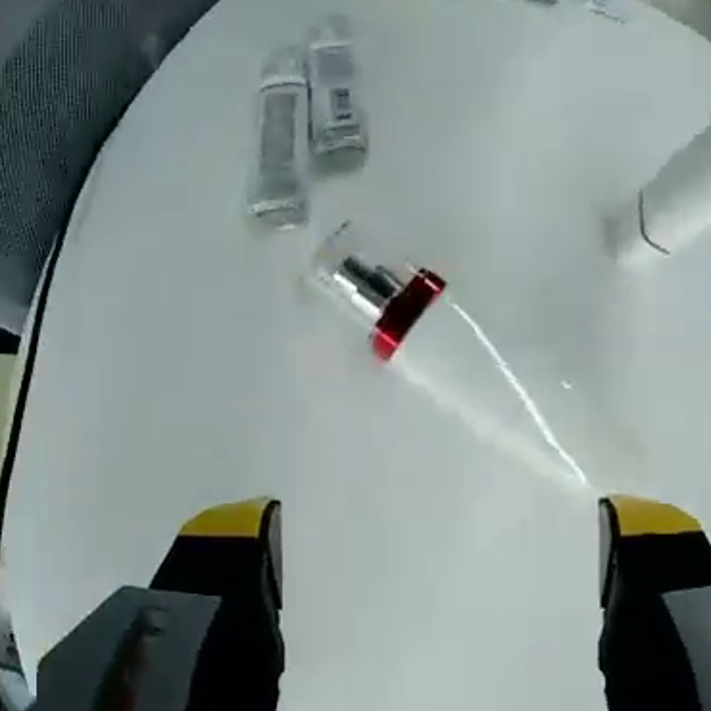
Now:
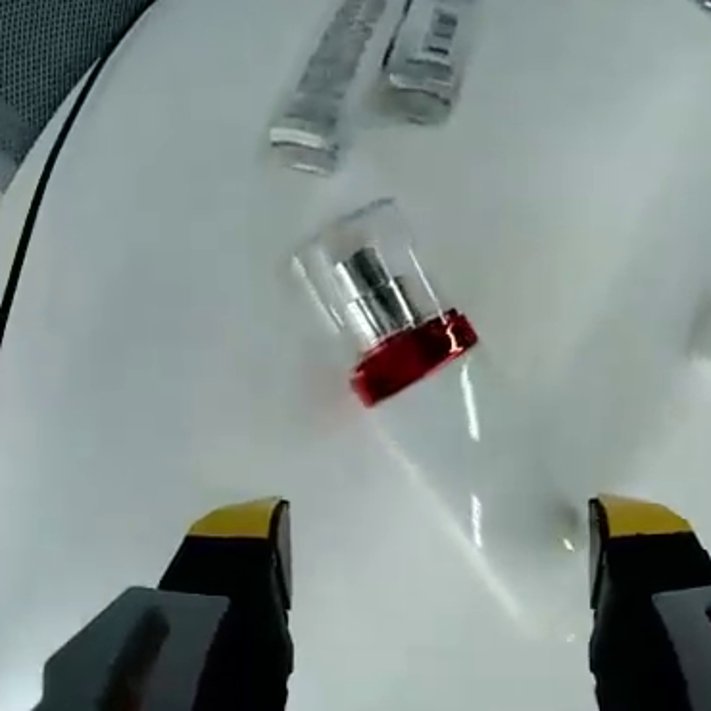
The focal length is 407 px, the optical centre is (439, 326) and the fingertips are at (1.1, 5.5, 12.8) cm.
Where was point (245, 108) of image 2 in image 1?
[215, 201]
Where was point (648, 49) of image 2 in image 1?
[492, 51]
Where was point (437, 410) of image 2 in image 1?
[443, 336]
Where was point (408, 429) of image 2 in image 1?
[425, 359]
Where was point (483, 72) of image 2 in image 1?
[381, 118]
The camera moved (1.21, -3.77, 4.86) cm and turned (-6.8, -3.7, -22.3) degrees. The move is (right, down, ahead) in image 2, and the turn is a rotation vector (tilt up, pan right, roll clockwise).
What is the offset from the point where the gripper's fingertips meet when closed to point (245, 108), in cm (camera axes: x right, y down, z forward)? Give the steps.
Same point in image 1: (215, 201)
Lens distortion: too large to triangulate
Estimated depth ≈ 14.1 cm
Right of the camera ≈ -8.3 cm
Down from the camera ≈ -9.3 cm
Offset = (right, down, depth) − fingertips = (-8.3, -9.3, 14.1) − (1.1, 5.5, 12.8) = (-9.4, -14.8, 1.3) cm
Is that point where the fingertips would close? no
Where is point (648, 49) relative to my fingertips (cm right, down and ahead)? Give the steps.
Same point in image 1: (492, 51)
Lens distortion: too large to triangulate
Estimated depth ≈ 17.6 cm
Right of the camera ≈ 12.4 cm
Down from the camera ≈ -16.5 cm
Offset = (right, down, depth) − fingertips = (12.4, -16.5, 17.6) − (1.1, 5.5, 12.8) = (11.3, -22.0, 4.8) cm
Is that point where the fingertips would close? no
